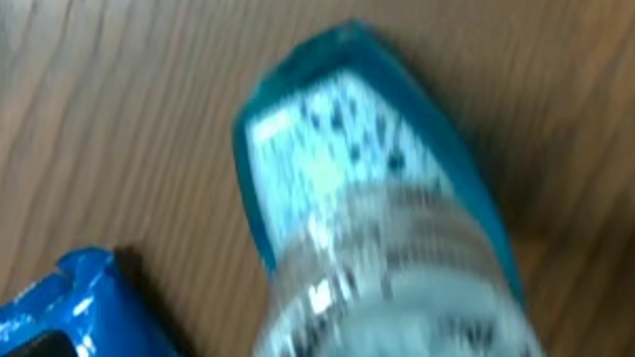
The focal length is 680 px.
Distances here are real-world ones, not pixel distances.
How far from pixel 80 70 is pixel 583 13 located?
6.80 inches

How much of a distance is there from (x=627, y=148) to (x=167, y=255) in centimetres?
16.9

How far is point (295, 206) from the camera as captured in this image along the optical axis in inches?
4.21

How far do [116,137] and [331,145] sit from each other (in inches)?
6.11

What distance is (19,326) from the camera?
0.241 m

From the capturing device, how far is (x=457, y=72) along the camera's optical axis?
0.757 feet

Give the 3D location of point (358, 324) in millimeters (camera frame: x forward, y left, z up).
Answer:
(68, -4, -14)

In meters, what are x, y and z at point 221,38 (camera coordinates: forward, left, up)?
(0.234, 0.032, 0.048)

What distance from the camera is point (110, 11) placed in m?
0.234

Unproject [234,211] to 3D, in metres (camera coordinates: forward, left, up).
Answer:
(0.247, 0.028, -0.011)

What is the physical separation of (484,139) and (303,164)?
14.3 cm

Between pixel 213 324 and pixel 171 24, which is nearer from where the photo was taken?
pixel 171 24

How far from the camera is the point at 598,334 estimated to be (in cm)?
25.1

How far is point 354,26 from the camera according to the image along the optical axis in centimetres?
22.8

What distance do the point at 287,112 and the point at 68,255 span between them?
0.519 feet

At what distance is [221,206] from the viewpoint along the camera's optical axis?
0.812 ft

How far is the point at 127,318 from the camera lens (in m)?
0.242

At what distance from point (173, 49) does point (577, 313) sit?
0.570ft

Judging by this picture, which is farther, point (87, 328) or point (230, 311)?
point (230, 311)

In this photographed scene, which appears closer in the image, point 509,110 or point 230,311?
point 509,110

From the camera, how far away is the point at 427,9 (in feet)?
0.742
